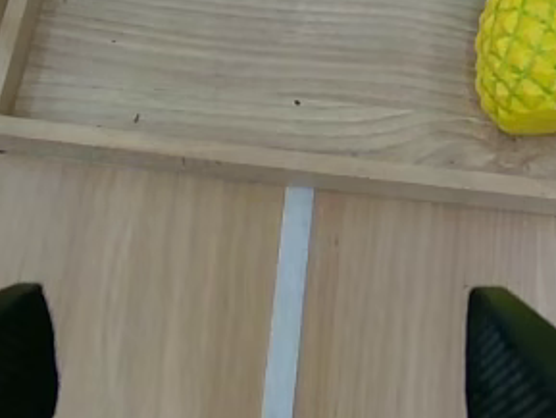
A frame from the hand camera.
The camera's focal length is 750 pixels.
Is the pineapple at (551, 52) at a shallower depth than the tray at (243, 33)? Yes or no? Yes.
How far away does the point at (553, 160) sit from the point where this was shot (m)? The point at (553, 160) lies at roughly 0.314 m from the camera.
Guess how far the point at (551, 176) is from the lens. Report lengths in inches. Along the camera's viewing axis, the point at (551, 176) is 12.3 in out.
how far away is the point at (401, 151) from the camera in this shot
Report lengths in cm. From the lens, the point at (401, 151) is about 31.6 cm away.
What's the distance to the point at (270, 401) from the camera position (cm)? The point at (270, 401) appears at a camera distance of 30.3 cm.
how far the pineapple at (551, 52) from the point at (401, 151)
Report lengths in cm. The direct distance between the pineapple at (551, 52) and the point at (401, 151) works out to 7.8 cm.
